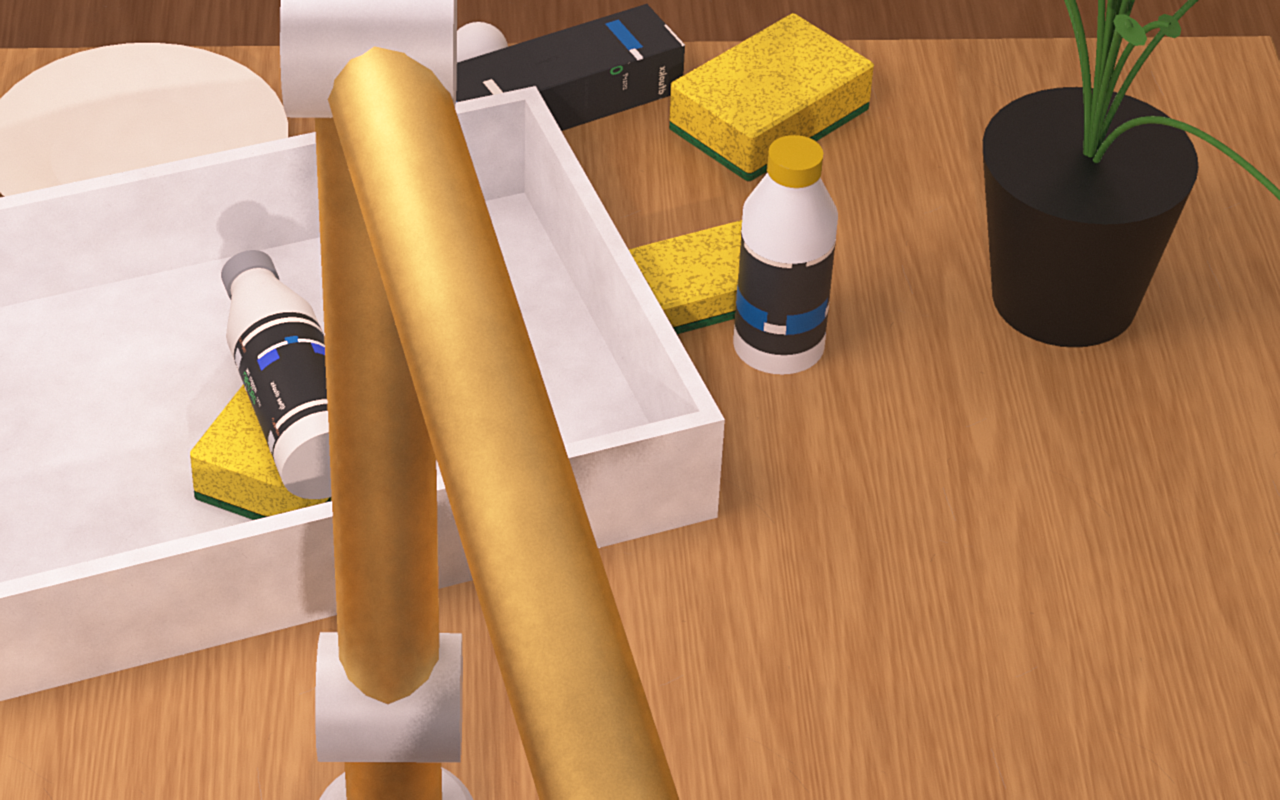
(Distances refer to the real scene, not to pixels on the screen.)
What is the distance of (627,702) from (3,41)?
207.1 cm

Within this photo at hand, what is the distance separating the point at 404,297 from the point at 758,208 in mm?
587

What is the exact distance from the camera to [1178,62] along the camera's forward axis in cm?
192.5

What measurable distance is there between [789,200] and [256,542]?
13.93 inches

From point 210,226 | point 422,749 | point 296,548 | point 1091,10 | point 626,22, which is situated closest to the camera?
point 422,749

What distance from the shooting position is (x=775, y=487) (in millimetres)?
1635

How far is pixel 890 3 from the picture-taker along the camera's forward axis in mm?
3014

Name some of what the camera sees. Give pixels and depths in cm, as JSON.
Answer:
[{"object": "bottle", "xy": [786, 261], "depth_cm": 164.1}]

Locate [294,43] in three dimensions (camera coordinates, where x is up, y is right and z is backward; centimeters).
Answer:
(13.4, -13.0, -111.0)

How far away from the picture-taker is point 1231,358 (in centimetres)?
172.3

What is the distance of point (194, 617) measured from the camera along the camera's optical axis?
1.518 metres

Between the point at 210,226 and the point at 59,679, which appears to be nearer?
the point at 59,679

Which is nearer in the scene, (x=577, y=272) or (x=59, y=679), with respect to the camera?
(x=59, y=679)

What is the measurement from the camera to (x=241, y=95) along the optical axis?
1847mm

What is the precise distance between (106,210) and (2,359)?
0.104 m

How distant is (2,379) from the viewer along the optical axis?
5.486 feet

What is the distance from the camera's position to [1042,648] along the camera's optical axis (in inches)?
61.28

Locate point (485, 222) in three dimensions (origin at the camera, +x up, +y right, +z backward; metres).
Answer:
(0.065, -0.057, -1.090)
